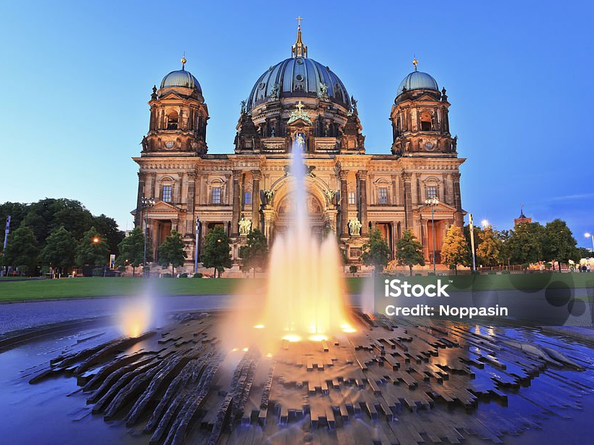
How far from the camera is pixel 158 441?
3.90 m

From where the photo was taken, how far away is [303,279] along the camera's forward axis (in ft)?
41.9

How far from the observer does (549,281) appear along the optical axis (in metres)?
29.2

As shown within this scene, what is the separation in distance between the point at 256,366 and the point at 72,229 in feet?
257

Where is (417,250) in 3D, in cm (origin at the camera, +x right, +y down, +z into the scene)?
(1545, 362, 4761)

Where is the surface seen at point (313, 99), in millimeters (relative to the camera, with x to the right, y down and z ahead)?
(3042, -22885, 68579)

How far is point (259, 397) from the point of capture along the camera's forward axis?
5.08 m

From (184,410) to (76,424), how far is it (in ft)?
4.10

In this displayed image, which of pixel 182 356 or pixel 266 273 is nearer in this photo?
pixel 182 356

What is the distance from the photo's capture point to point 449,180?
5654cm

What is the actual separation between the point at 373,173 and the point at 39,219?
6156cm

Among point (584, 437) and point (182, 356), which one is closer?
point (584, 437)

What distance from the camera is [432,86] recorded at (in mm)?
60191

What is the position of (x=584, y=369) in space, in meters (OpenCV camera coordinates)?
(5.06, 2.58, 6.51)

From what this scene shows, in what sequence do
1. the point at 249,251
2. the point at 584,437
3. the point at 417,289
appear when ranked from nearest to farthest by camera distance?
1. the point at 584,437
2. the point at 417,289
3. the point at 249,251

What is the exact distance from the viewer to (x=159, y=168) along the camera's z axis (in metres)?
57.0

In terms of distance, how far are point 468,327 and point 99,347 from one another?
9488 millimetres

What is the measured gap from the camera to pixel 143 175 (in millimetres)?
56843

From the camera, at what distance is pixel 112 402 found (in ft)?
15.9

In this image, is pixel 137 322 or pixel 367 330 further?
pixel 137 322

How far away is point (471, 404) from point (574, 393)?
2.04m

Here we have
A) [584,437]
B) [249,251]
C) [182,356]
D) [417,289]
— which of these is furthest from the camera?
[249,251]

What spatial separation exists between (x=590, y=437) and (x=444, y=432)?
5.22 ft
